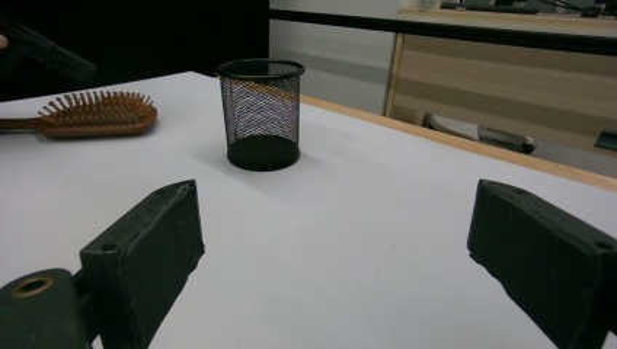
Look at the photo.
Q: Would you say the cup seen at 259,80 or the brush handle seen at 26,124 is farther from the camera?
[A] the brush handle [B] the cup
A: A
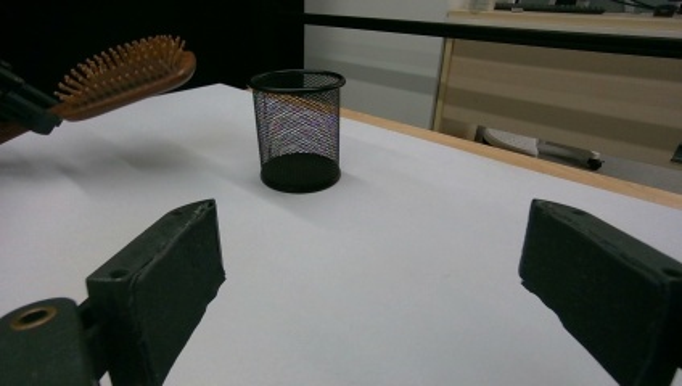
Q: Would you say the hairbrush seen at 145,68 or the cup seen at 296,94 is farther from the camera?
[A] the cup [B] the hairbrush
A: B
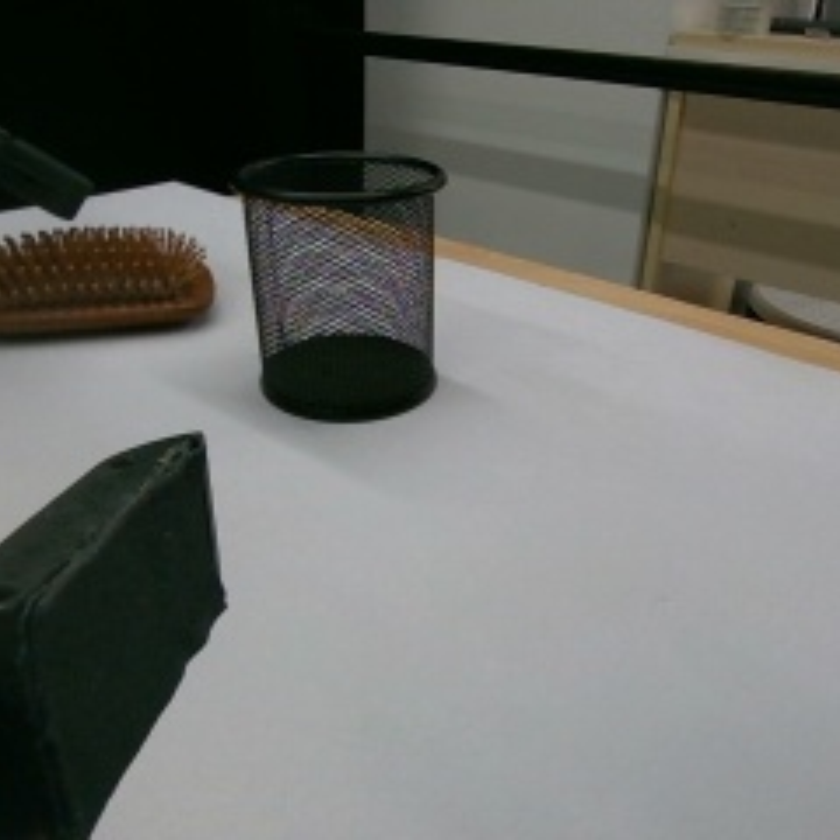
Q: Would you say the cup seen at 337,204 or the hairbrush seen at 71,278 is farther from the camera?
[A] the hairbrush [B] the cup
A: A
